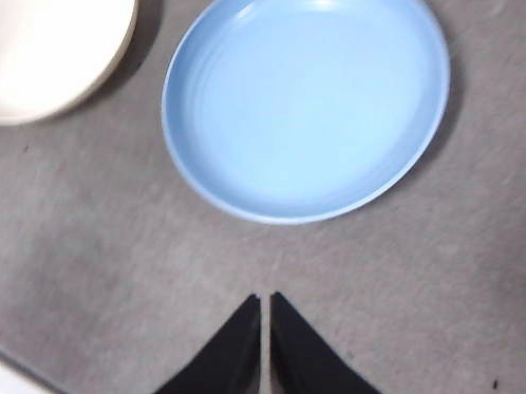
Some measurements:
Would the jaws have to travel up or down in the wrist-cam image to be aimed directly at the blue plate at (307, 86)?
Up.
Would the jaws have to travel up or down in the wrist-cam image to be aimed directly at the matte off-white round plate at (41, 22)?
Up.
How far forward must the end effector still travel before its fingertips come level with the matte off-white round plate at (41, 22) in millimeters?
Approx. 363 millimetres.
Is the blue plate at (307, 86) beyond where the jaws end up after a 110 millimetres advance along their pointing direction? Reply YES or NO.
YES.
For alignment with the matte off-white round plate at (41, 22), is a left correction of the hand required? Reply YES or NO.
YES.
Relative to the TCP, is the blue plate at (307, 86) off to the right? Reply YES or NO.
YES.
